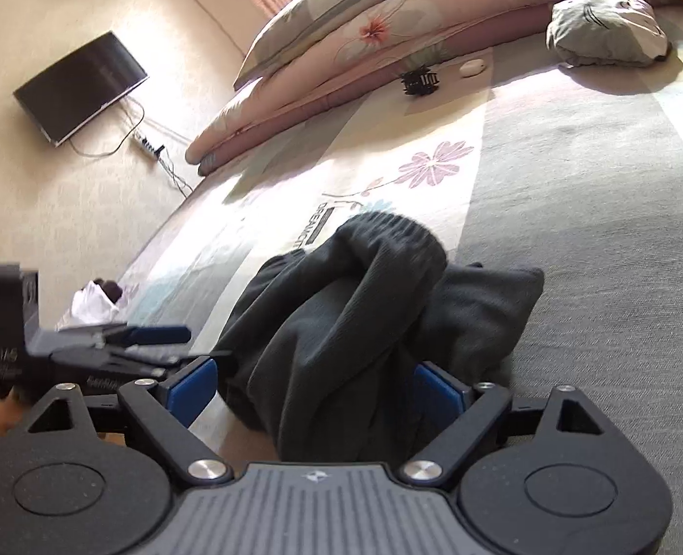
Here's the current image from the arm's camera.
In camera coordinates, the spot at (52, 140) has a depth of one thousand two hundred fifty-one millimetres.
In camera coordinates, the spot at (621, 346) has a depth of one hundred sixty-eight millimetres.
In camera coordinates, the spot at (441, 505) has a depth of forty-nine millimetres.
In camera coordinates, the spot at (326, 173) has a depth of six hundred twenty-two millimetres.
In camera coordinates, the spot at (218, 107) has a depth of two thousand one hundred seventy-one millimetres.
